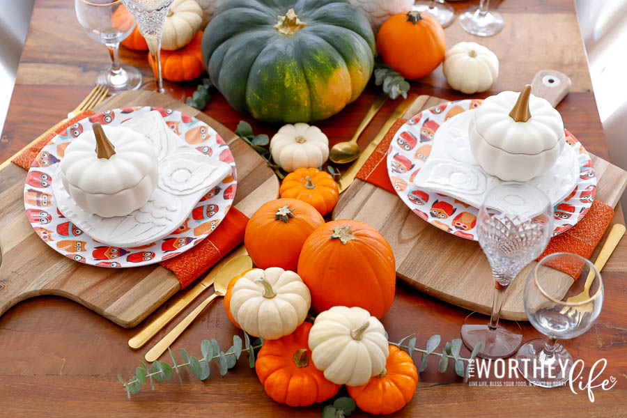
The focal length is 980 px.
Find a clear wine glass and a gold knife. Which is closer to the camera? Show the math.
Clear wine glass: at (507, 257), depth ≈ 103.0 cm
Gold knife: at (181, 302), depth ≈ 116.5 cm
Comparison: 103.0 < 116.5
Answer: clear wine glass
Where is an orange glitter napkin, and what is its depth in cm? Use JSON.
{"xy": [558, 244], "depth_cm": 120.3}
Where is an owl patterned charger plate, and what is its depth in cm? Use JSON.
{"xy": [120, 255], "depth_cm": 117.9}
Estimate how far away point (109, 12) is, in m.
1.34
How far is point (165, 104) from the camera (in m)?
1.38
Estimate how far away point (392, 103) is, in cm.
141.2
